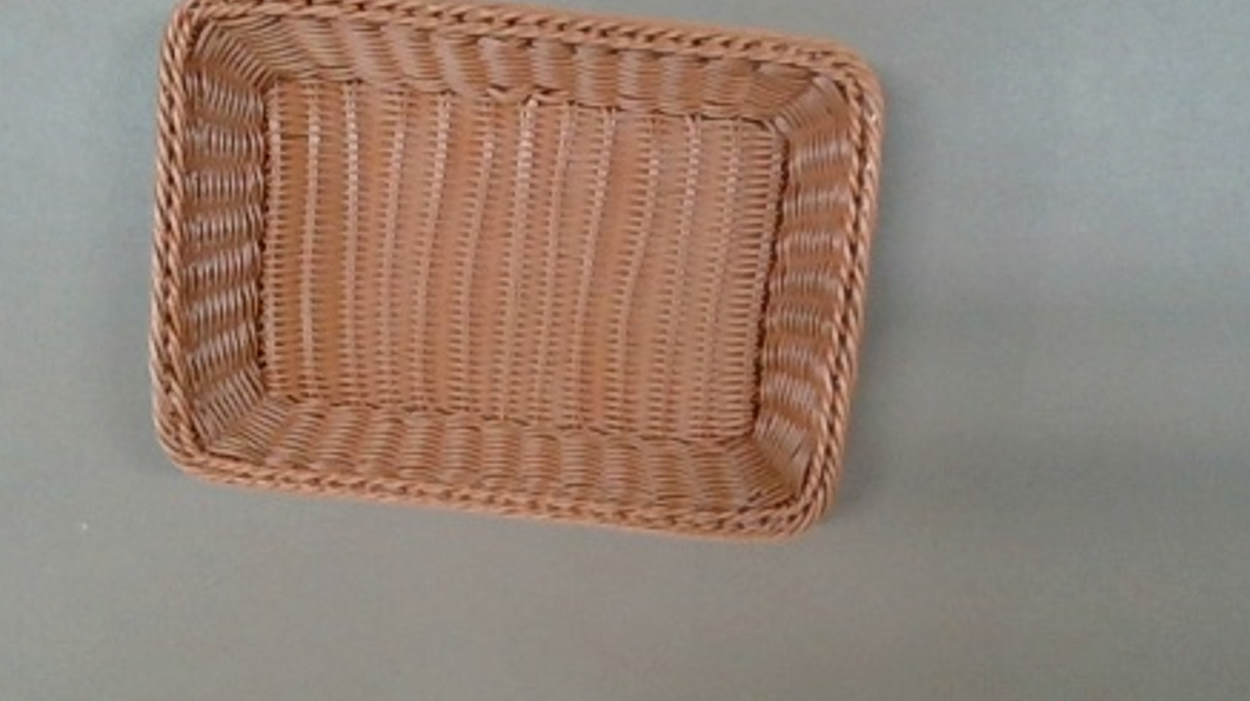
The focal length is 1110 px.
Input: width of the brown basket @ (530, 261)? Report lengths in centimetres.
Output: 24.2 cm
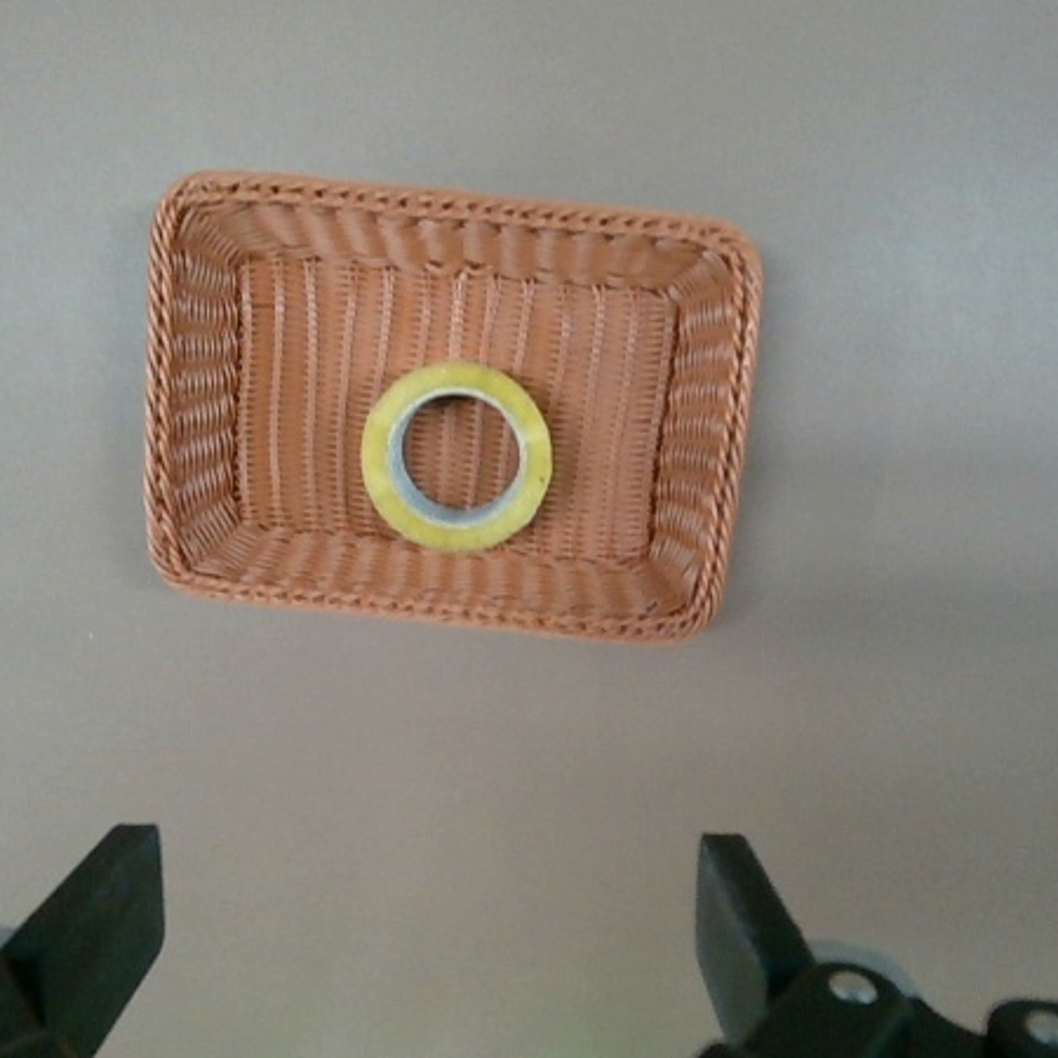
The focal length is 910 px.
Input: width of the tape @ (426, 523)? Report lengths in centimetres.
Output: 11.1 cm
